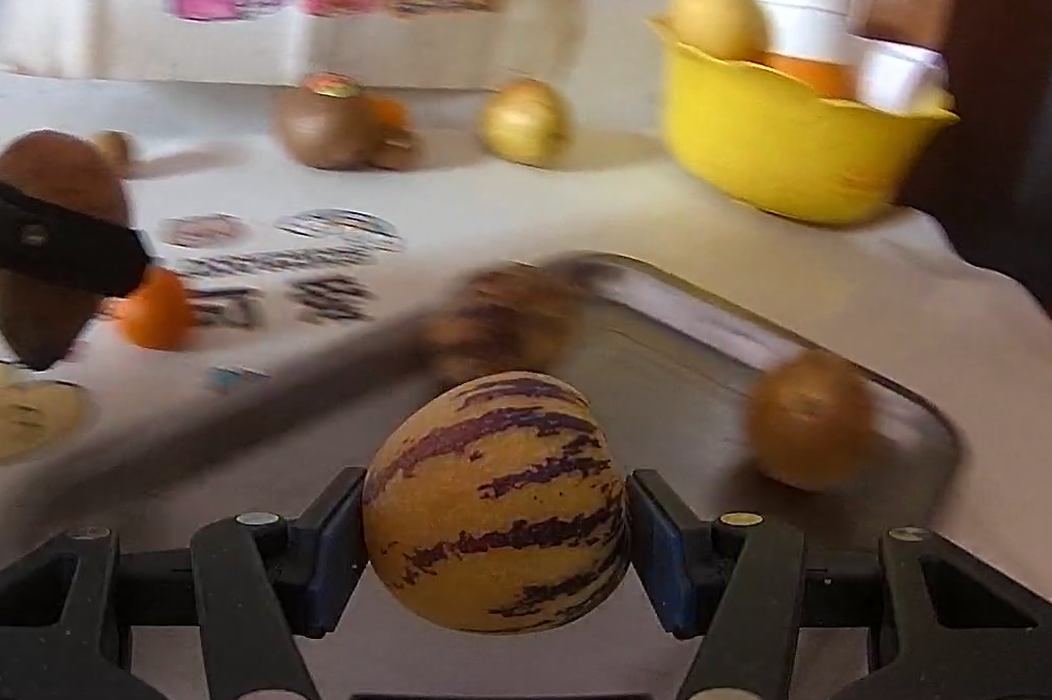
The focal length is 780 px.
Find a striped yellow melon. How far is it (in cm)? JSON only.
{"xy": [493, 500], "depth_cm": 11.0}
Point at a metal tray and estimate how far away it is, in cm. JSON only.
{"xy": [666, 360], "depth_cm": 32.1}
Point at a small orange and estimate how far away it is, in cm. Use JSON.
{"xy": [154, 318], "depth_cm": 26.3}
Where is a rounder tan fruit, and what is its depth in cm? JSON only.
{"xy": [811, 420], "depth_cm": 23.7}
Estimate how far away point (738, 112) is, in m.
0.434
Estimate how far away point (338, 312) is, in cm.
31.8
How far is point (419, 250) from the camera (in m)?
0.376
